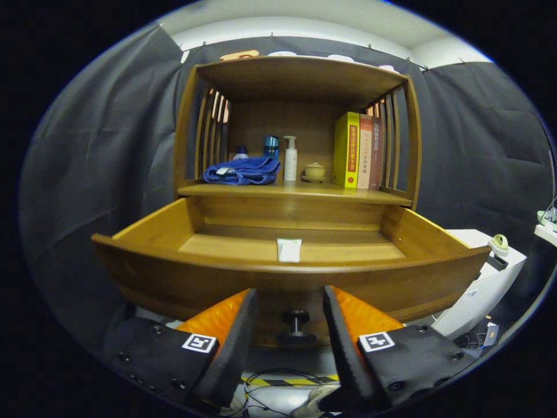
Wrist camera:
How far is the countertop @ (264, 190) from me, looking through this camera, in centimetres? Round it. 41
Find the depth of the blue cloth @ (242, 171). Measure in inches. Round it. 19
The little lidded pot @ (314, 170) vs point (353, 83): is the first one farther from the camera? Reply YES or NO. YES
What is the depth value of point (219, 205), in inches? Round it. 20
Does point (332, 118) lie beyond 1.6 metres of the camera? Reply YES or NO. NO
